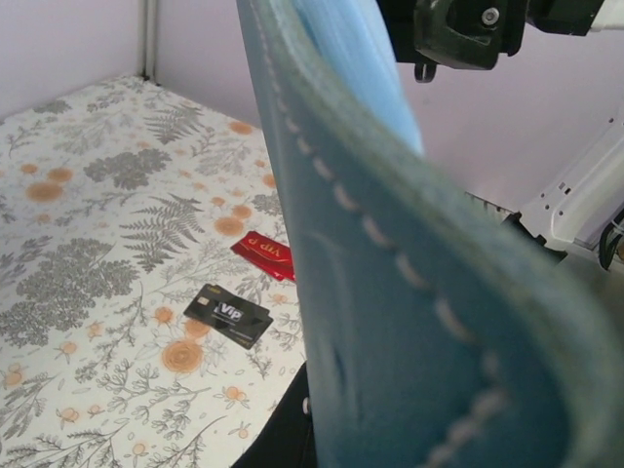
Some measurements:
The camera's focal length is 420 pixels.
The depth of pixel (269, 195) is 27.1in.
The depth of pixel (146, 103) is 31.5in.
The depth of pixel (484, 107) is 30.0in.
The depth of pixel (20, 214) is 20.9in.
